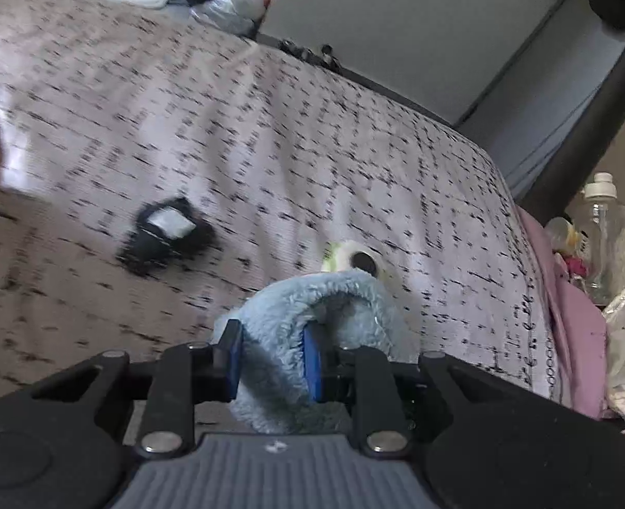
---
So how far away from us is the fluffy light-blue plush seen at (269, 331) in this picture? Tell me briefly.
Roughly 139 millimetres.
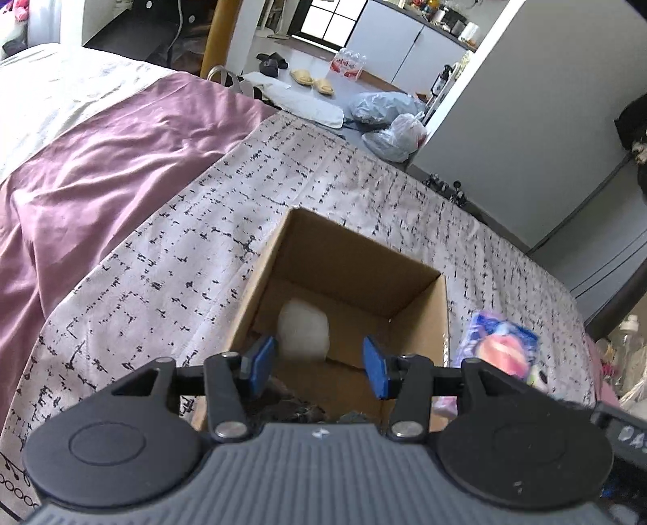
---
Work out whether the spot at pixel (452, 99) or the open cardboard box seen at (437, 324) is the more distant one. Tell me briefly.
The more distant is the spot at pixel (452, 99).
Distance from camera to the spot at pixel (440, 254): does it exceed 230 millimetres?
yep
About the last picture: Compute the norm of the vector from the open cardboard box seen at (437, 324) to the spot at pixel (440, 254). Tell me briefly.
Approximately 243 millimetres.
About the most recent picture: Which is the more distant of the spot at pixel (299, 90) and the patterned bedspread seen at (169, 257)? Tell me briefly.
Looks like the spot at pixel (299, 90).
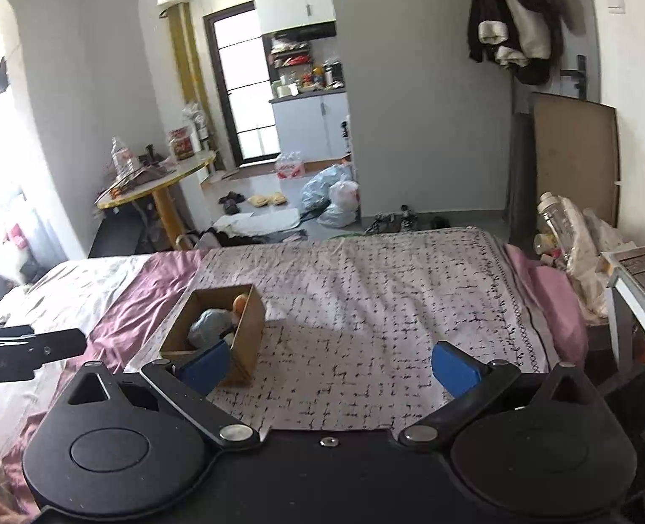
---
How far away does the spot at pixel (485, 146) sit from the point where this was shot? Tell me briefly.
I'd estimate 1496 millimetres.
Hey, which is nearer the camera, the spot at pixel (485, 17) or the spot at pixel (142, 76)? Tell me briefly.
The spot at pixel (485, 17).
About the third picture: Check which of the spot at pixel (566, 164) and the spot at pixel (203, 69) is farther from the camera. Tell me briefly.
It's the spot at pixel (203, 69).
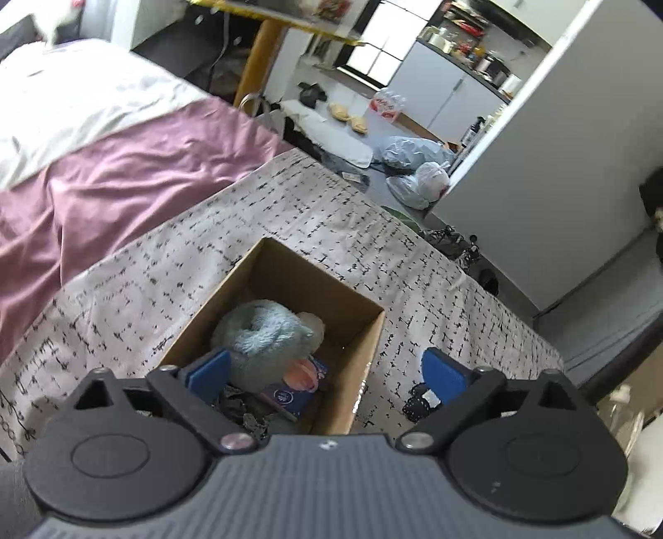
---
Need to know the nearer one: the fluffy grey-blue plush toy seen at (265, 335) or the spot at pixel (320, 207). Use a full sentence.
That would be the fluffy grey-blue plush toy seen at (265, 335).
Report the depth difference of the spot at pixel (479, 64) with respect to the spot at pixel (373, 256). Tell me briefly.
Something like 1388 millimetres.
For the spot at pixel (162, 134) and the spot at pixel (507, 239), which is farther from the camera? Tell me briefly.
The spot at pixel (507, 239) is farther.
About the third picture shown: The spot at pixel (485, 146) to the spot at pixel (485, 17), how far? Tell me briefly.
About 785 millimetres.
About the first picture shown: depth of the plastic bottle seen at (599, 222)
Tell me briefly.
519 millimetres or so.
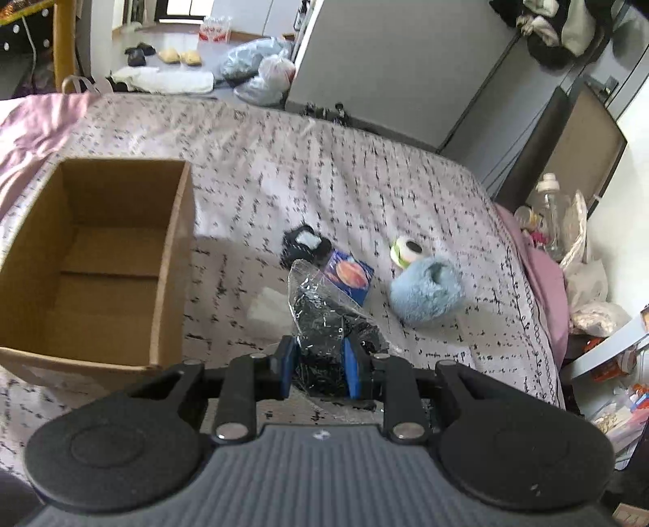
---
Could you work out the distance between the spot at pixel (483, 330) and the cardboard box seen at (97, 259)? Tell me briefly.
Straight line: 490 millimetres.
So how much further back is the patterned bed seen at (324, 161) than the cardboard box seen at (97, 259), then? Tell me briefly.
About 217 millimetres further away.
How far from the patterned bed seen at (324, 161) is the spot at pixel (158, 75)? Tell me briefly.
It's about 1520 millimetres.
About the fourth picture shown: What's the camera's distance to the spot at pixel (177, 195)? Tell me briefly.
Looks like 415 millimetres.
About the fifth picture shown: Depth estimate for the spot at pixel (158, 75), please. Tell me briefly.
Roughly 1251 millimetres from the viewpoint.
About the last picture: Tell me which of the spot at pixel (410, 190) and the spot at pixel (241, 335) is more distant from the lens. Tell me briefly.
The more distant is the spot at pixel (410, 190).
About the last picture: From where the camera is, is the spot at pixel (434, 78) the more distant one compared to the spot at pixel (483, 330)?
yep
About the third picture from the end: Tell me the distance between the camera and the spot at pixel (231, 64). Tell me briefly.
It's about 2822 millimetres away.
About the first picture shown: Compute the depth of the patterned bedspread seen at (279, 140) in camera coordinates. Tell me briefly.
The patterned bedspread seen at (279, 140) sits about 358 millimetres away.
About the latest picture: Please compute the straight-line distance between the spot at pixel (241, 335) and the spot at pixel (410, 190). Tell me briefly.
Just about 380 millimetres.
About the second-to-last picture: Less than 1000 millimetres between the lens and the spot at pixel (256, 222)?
yep
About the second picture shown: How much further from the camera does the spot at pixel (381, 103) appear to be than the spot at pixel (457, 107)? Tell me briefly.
Estimated 278 millimetres.
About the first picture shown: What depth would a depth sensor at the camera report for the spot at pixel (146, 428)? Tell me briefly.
The spot at pixel (146, 428) sits about 62 millimetres away.
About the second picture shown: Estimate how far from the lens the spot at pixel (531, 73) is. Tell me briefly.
844 millimetres, roughly.
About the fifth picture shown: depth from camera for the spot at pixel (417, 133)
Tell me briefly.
Roughly 1503 millimetres.
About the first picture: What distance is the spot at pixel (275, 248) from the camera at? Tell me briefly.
Estimated at 292 millimetres.
